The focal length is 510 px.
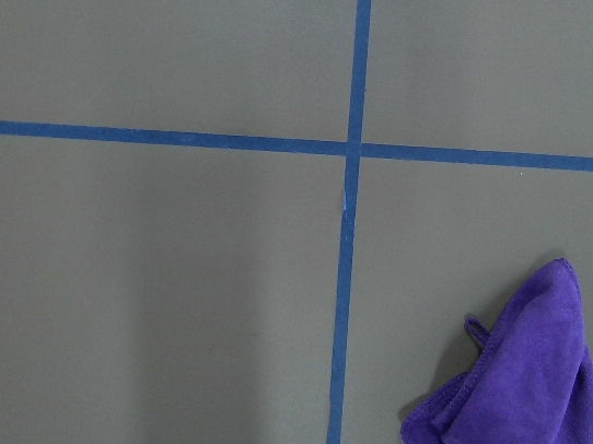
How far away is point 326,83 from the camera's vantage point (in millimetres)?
362

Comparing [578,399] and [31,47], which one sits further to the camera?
[31,47]

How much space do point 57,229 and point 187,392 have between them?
0.497 ft

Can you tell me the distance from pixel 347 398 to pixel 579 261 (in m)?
0.19

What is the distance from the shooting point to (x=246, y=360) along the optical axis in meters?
0.37

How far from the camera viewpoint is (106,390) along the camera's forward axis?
372 millimetres

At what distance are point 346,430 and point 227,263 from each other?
14.8 centimetres

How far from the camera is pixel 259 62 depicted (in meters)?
0.36

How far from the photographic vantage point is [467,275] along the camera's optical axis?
0.36m

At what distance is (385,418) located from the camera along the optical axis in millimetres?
366

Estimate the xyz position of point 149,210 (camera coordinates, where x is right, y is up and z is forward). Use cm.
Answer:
(-10.6, 0.8, 36.8)

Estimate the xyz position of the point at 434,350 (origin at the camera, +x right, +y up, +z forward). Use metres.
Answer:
(0.100, -0.093, 0.364)

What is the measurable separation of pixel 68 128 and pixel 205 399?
0.723 ft

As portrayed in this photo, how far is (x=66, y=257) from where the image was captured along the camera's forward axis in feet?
1.22

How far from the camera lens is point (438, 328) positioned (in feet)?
1.19

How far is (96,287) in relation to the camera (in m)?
0.37

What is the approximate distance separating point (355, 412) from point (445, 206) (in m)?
0.16

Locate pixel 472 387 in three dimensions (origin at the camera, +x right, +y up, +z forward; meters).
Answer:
(0.118, -0.112, 0.341)

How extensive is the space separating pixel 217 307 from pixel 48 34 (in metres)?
0.23
